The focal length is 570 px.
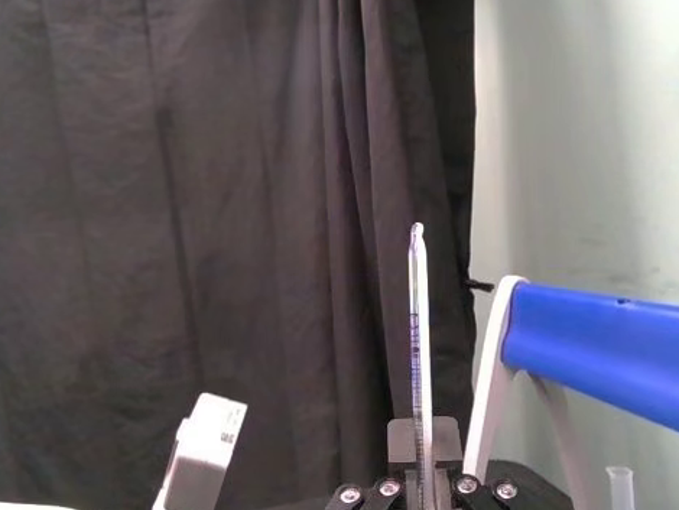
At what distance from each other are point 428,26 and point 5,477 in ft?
3.958

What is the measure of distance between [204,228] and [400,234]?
0.456 metres

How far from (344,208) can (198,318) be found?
38.4 cm

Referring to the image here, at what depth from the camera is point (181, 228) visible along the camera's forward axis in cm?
114.5

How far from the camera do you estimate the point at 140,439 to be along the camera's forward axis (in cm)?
116.0

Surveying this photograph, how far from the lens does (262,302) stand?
1.153 meters

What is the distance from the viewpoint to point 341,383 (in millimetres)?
991

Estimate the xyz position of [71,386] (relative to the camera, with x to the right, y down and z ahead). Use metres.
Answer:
(-0.516, 0.253, 1.154)

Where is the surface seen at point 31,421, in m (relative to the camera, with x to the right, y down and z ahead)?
(-0.590, 0.319, 1.155)

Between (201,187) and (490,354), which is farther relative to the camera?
(201,187)

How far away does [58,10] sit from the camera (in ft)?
3.692

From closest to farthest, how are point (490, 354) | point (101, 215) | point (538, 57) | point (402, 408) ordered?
point (490, 354) < point (402, 408) < point (538, 57) < point (101, 215)

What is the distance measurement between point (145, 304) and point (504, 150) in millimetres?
804

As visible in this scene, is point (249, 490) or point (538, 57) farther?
point (249, 490)

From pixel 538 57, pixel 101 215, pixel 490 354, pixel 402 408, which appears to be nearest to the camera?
pixel 490 354

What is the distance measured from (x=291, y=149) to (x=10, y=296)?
0.606m

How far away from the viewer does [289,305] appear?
1137mm

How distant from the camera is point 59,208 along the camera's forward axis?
114.0cm

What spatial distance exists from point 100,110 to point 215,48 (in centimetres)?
25.4

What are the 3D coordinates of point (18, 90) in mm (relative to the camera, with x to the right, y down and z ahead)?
(-617, -318, 1130)

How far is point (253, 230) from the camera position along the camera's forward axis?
3.766 feet

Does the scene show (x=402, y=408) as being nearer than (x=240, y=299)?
Yes

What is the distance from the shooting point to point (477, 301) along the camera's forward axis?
1.240m
